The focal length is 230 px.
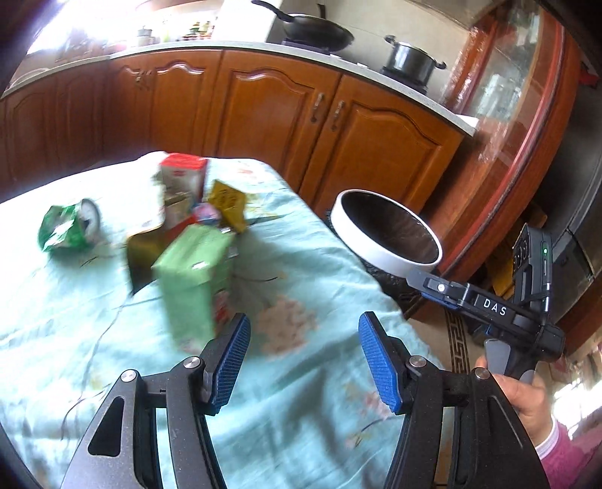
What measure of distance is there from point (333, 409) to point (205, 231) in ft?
0.564

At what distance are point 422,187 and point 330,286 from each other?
0.678m

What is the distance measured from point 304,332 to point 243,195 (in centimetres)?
16.5

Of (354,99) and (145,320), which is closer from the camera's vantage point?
(145,320)

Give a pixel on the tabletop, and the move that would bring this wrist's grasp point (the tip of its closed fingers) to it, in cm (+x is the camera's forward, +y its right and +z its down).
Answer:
[320,263], offset (14.7, 1.9, -2.7)

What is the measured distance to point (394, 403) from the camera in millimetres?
63

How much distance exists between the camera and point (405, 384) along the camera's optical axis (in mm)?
68

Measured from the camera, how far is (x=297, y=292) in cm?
24.0

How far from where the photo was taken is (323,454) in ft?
0.425

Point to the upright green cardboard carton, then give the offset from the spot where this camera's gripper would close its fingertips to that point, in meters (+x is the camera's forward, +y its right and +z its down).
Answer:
(196, 278), offset (-0.007, -0.062, -0.022)

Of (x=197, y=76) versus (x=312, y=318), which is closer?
(x=312, y=318)

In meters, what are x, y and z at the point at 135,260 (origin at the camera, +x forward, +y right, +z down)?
(0.143, -0.129, 0.002)

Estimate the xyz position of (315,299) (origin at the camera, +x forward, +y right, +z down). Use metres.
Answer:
(0.240, 0.012, 0.043)

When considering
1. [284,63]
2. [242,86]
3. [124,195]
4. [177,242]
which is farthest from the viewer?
[242,86]

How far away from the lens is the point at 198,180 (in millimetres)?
203

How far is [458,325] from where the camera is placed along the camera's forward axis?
999mm

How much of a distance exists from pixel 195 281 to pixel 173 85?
1057mm

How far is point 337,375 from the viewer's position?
185 millimetres

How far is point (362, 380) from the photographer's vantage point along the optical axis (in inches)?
7.42
